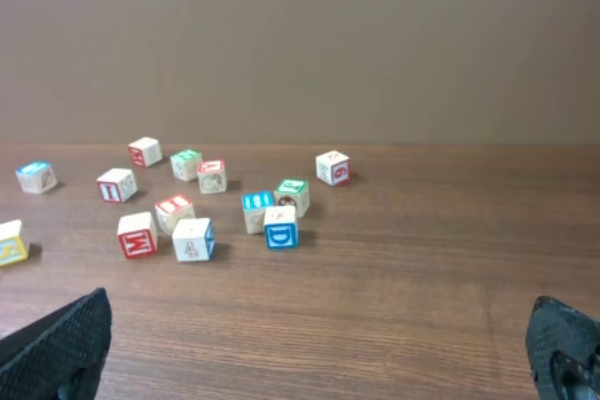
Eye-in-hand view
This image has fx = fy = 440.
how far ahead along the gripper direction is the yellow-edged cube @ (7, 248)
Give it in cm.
Roughly 27.1cm

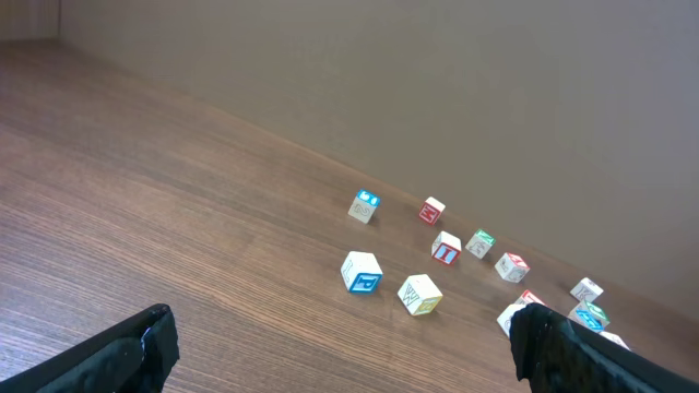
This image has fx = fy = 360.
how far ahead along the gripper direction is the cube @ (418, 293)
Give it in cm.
Roughly 21.5cm

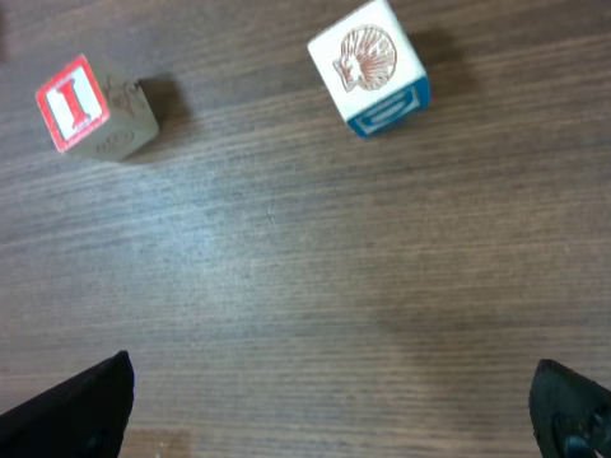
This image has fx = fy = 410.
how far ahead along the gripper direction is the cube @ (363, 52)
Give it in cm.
Roughly 7.3cm

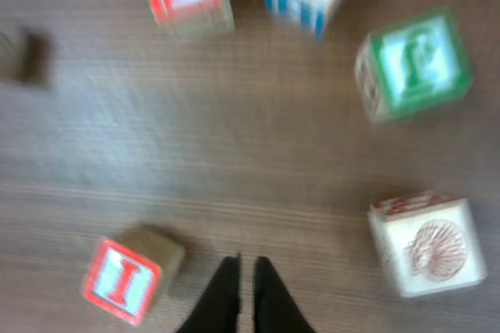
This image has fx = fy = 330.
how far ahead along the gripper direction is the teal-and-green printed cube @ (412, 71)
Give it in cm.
Roughly 5.6cm

